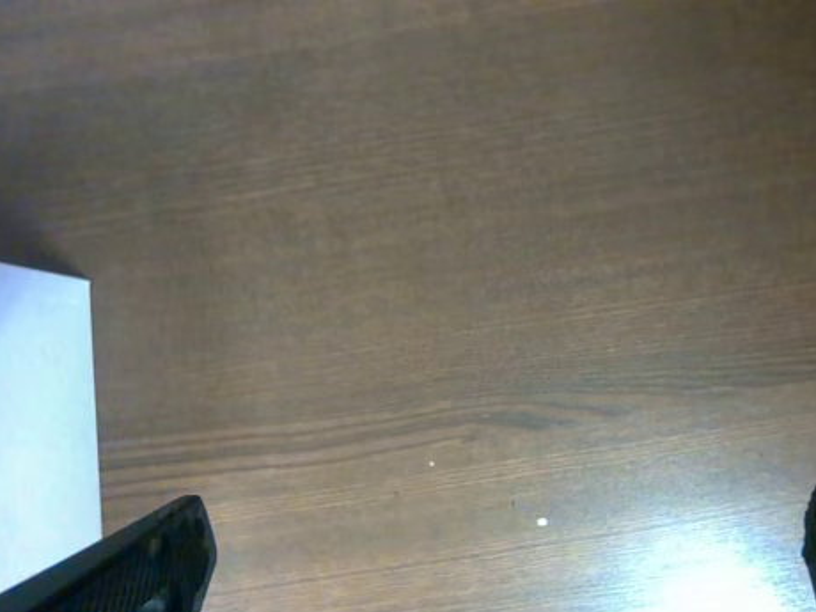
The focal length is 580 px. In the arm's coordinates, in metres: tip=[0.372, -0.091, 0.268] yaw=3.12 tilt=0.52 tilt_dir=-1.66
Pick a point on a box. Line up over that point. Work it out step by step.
Box: pixel (25, 307)
Where the gripper would land: (472, 410)
Error right in the image ≈ -0.245 m
Error up in the image ≈ 0.059 m
Image right, in the arm's axes = (cos(yaw), sin(yaw)) = (cos(3.12), sin(3.12)) = (-1.000, 0.022)
Image up, in the arm's axes = (-sin(yaw), cos(yaw)) = (-0.022, -1.000)
Move = error right × image right + error up × image up = -0.245 × (-1.000, 0.022) + 0.059 × (-0.022, -1.000) = (0.244, -0.064) m
Target = tip + move = (0.372, -0.091) + (0.244, -0.064) = (0.616, -0.155) m
Length of the move = √(0.244² + (-0.064)²) = 0.252 m
Already lined up (within 0.02 m)? 0.252 ≥ 0.02, so no
